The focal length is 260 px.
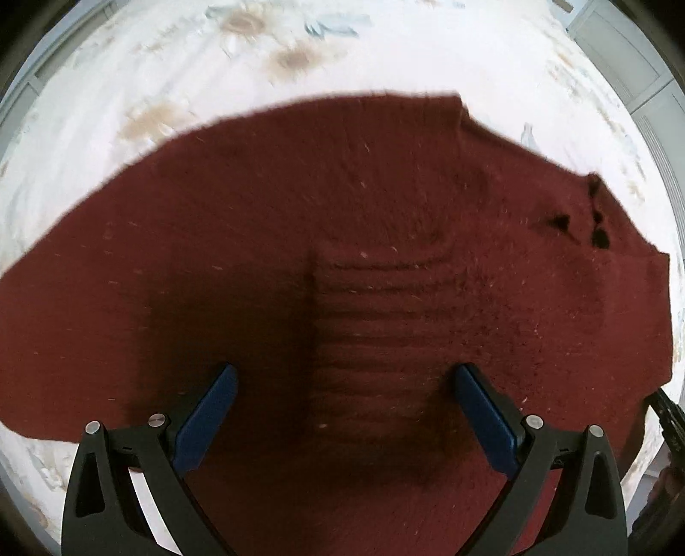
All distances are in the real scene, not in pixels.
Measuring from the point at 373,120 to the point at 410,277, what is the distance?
0.283ft

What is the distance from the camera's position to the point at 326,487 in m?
0.098

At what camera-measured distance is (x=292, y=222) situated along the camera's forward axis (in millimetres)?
113

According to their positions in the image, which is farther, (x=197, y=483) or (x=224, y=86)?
(x=224, y=86)

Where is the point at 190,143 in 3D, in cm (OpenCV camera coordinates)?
(-9.0, -8.1, 11.3)

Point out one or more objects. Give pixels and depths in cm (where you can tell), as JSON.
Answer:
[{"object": "dark red knit sweater", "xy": [342, 238], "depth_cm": 11.3}, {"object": "white flowered bedsheet", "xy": [171, 77]}]

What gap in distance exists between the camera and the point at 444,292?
0.112 m

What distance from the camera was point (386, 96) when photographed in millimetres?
122

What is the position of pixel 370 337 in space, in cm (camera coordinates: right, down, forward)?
(0.9, 2.1, 10.8)

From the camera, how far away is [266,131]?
0.116m

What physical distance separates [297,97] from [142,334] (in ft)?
0.499

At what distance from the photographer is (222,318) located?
0.107m

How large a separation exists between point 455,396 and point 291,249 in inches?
3.87

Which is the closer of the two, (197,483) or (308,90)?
(197,483)

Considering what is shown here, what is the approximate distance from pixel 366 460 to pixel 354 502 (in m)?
0.026

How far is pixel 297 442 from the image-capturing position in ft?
0.334

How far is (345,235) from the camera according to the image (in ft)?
0.372
